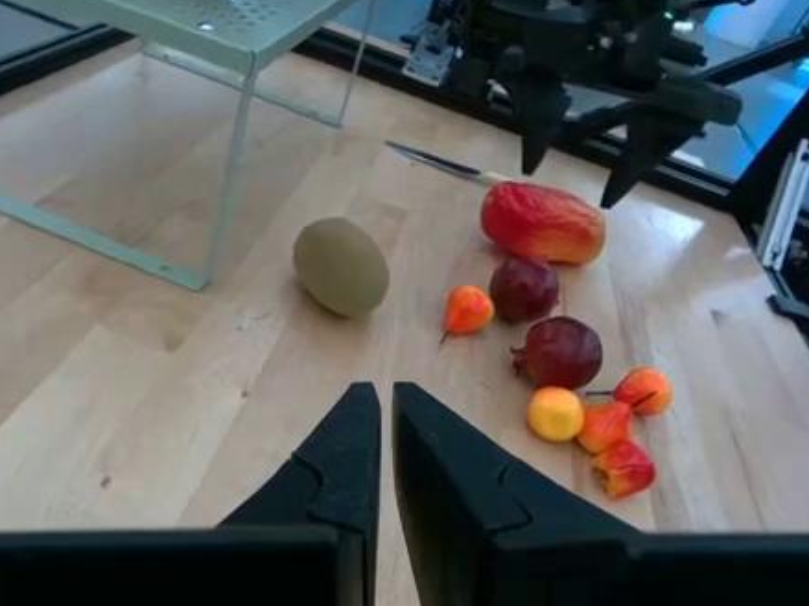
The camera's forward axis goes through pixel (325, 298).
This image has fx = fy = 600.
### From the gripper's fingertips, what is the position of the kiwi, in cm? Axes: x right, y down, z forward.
(0.1, -3.5, 25.9)

